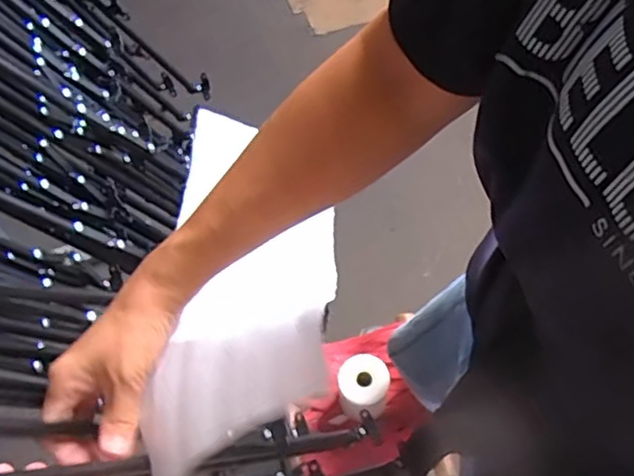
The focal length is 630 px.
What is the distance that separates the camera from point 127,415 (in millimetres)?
370

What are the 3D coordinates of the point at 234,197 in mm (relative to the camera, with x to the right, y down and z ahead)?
(-50, -24, 379)

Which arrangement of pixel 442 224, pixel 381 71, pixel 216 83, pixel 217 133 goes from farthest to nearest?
pixel 216 83
pixel 442 224
pixel 217 133
pixel 381 71

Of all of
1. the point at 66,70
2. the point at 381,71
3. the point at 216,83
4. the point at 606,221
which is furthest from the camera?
the point at 216,83

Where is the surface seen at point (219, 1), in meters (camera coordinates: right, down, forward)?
(-0.288, -0.699, 1.859)

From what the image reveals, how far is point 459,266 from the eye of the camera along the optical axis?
143.0 centimetres

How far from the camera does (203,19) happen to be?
1.831 m

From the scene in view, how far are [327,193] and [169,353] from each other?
5.52 inches

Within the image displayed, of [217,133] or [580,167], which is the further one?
[217,133]

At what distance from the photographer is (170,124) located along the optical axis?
2.610 feet

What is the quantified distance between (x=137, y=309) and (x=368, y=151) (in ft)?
0.553

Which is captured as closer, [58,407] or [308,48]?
[58,407]

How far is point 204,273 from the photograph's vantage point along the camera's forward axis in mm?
392

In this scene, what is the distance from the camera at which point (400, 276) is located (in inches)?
55.30

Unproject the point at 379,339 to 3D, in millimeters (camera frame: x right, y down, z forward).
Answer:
(110, 179, 1104)

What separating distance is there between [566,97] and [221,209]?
214 millimetres

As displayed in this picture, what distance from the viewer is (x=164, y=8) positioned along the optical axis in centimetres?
187.3

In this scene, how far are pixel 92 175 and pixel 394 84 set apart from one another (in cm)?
36.0

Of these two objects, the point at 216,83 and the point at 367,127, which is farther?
the point at 216,83

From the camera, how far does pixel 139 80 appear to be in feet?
2.379

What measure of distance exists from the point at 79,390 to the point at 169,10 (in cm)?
170.1

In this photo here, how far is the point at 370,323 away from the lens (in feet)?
4.592

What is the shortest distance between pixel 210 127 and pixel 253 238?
0.630 feet
